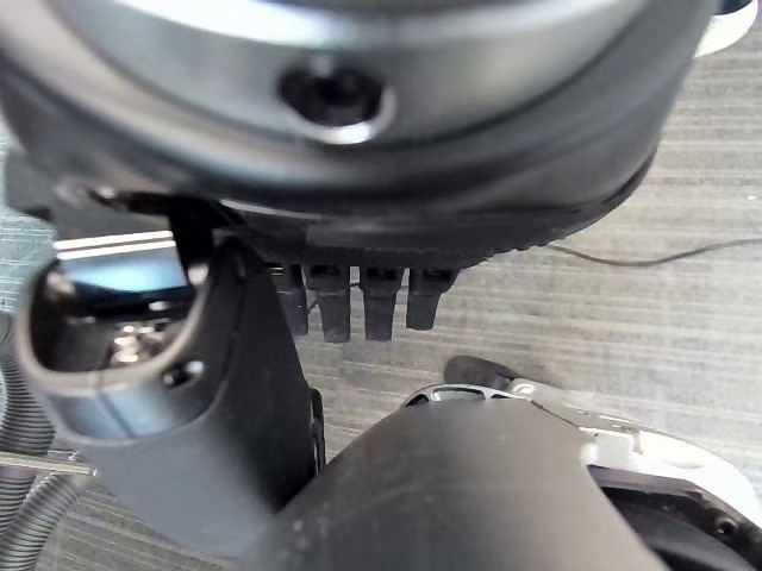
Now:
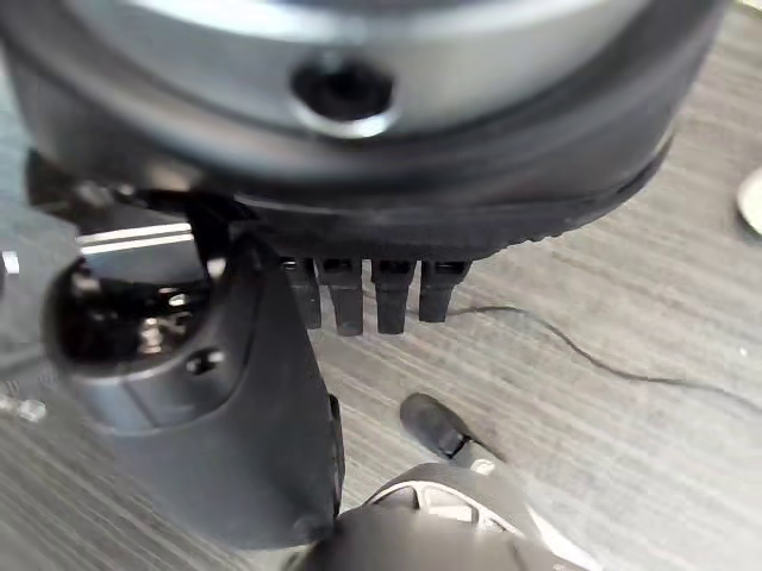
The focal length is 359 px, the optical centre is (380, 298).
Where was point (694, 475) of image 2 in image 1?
[753, 332]
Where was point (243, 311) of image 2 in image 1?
on the gripper
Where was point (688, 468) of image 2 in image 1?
[744, 327]
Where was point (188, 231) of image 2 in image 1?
moved
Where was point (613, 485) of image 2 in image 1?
[677, 373]
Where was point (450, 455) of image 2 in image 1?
hidden
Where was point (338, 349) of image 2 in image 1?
[369, 345]
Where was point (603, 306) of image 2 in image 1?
hidden
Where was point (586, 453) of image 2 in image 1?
[638, 352]
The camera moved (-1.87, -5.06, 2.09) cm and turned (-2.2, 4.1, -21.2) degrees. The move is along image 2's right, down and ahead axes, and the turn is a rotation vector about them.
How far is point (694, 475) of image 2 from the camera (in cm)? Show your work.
Same point in image 1: (753, 332)
Lens distortion: small
Corrected for the turn = (753, 332) rotated by (2.2, -4.1, 21.2) degrees = (669, 435)
Parallax in y = 435 − 475 = -40 px
Pixels from centre = 435 − 298 = 137 px
Depth = (focal length × move down − pixels from centre × move ahead) / parallax = (359 × (-5.06) − 137 × 2.09) / (-40) = (-1816.54 − 286.33) / (-40) = -2102.87 / (-40) = 52.6 cm
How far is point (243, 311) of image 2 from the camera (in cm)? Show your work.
Same point in image 1: it moves with the camera, so can't triangulate
Estimated depth ≈ 6.5 cm
